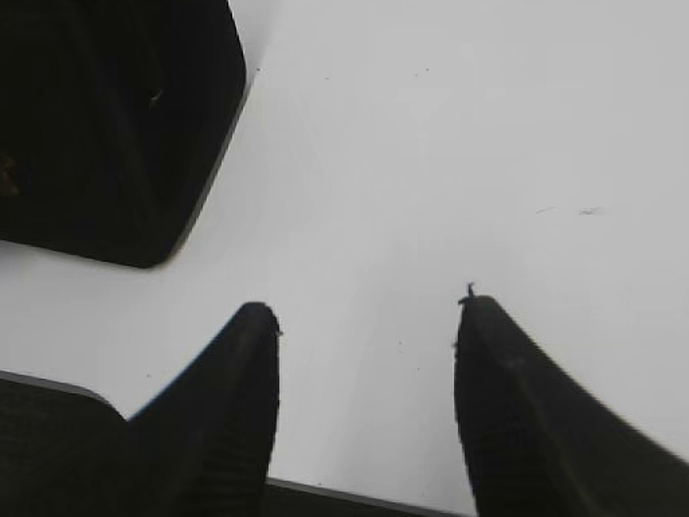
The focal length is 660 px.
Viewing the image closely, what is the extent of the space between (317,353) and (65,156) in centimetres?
16.8

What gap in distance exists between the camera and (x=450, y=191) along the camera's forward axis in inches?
16.55

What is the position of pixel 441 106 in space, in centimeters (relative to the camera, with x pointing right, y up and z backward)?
(6.8, 10.7, -45.5)

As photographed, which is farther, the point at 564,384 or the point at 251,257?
the point at 251,257

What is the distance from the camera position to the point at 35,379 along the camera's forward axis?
1.209ft

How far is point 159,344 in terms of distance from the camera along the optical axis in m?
0.373

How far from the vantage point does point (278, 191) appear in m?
0.421

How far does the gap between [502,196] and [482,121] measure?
0.207 feet

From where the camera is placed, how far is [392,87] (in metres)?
0.464

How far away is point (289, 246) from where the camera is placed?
0.402 meters

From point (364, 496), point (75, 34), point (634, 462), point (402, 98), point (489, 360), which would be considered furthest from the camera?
point (402, 98)

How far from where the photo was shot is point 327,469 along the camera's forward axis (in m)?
0.341

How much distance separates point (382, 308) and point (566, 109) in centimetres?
20.3

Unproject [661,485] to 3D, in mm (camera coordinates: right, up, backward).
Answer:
(32, -23, -67)

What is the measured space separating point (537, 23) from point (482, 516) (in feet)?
1.531

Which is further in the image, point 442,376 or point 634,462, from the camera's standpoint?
point 442,376

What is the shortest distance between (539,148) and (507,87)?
5.7 centimetres

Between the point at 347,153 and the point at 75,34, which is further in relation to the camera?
the point at 347,153

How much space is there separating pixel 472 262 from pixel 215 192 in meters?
0.167

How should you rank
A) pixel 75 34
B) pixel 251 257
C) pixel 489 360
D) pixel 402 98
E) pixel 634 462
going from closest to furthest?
pixel 634 462 < pixel 489 360 < pixel 75 34 < pixel 251 257 < pixel 402 98

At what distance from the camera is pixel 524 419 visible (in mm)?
82

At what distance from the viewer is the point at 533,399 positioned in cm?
8.5

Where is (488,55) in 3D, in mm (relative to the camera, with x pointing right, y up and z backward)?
(107, 151, -479)
